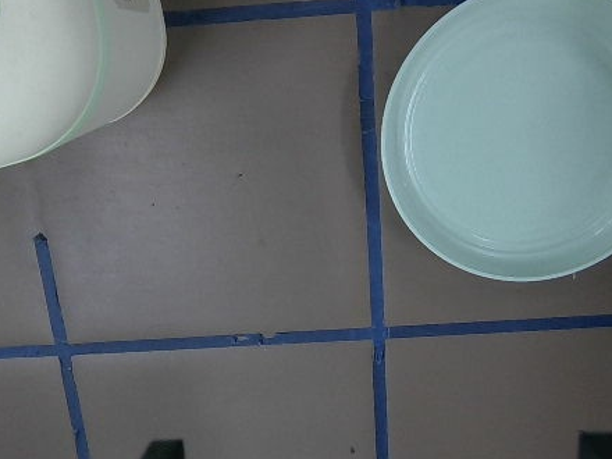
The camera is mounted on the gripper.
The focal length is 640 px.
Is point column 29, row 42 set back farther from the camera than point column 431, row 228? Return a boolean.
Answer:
False
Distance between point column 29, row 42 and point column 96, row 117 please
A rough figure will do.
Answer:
6 cm.
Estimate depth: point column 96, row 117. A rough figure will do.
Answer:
32 cm.
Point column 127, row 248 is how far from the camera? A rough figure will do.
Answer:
48 cm.
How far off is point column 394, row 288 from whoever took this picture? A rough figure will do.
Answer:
48 cm.
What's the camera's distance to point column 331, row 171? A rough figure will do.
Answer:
45 cm.
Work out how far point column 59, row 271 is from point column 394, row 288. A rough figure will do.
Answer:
25 cm.
